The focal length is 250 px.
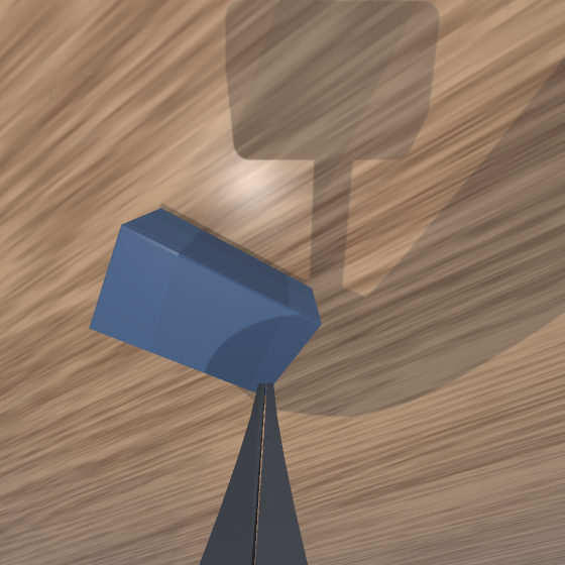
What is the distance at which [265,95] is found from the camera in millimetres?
119

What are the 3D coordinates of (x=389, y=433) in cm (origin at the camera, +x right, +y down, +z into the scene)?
(10.1, 14.2, 23.6)

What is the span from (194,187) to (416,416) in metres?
0.257

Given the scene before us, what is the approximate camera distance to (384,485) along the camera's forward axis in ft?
0.908

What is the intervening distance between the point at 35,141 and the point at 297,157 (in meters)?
0.132

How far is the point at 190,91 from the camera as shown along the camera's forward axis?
0.386 ft

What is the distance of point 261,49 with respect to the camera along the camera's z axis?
0.366 feet

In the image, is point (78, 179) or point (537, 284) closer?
point (78, 179)

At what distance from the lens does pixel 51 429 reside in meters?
0.223

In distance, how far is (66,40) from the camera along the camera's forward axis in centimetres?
10.9

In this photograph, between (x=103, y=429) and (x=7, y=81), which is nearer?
(x=7, y=81)

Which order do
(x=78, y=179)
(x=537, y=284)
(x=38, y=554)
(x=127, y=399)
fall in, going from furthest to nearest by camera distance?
(x=38, y=554)
(x=127, y=399)
(x=537, y=284)
(x=78, y=179)

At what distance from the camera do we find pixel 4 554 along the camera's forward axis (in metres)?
0.335

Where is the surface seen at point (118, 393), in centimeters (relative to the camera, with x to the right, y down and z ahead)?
(-13.5, 9.2, 20.5)

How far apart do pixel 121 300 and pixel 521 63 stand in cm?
21.7

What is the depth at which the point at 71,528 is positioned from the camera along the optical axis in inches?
12.04

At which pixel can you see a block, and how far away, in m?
[203,303], 0.121 m

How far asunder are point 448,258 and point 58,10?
0.751 feet
